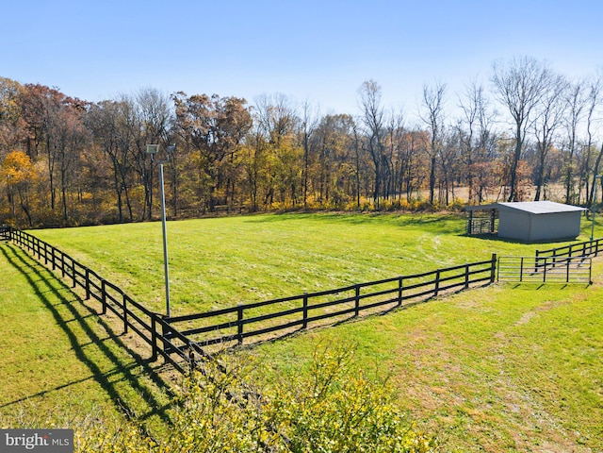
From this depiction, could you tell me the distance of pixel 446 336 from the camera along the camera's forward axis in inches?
466

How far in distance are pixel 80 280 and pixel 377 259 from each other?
16.3 meters

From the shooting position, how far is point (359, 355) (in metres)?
10.3

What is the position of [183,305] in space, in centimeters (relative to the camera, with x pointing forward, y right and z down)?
(1435, -467, 311)

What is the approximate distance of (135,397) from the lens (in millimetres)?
7902

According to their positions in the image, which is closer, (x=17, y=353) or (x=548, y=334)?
(x=17, y=353)

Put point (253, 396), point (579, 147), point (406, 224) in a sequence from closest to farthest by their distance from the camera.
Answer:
point (253, 396), point (406, 224), point (579, 147)

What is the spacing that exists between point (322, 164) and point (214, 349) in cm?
5180

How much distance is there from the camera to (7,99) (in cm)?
4419

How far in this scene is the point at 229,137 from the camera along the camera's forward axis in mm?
52844

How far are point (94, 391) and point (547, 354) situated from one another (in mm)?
12073

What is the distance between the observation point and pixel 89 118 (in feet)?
155

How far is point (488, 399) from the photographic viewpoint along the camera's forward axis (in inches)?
330

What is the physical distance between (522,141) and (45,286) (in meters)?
54.2

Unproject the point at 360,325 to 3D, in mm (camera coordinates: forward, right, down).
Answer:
(12703, 2061, 3445)

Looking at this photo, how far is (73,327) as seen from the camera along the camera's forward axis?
38.0 ft

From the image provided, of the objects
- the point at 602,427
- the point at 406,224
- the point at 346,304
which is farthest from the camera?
the point at 406,224

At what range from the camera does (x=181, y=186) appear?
54.2m

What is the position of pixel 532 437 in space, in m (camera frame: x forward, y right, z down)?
(7.15, 4.56, 4.15)

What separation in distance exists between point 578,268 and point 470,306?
839 cm

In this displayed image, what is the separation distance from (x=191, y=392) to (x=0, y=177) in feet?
148

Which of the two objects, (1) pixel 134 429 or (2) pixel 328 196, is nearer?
(1) pixel 134 429
